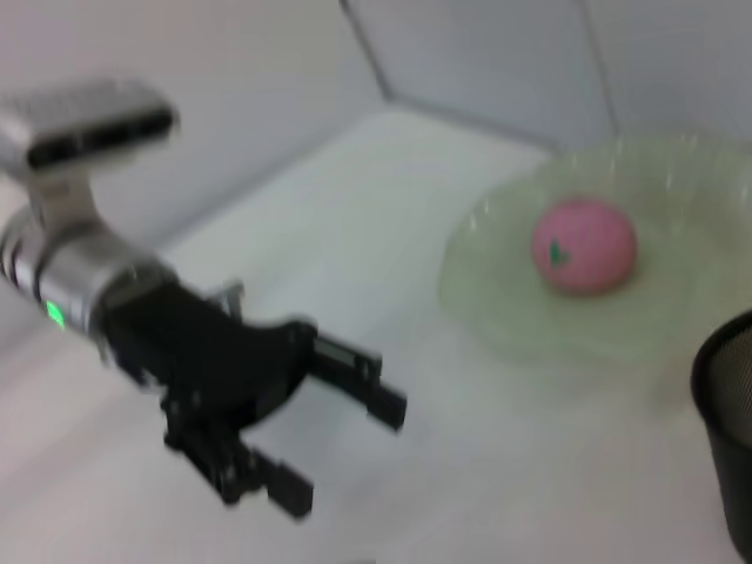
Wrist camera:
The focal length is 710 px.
A straight line from the peach at (583, 244) to the fruit plate at (658, 323) would be 7 cm long.
A gripper closing on the peach at (583, 244) needs an opening of about 7 cm.
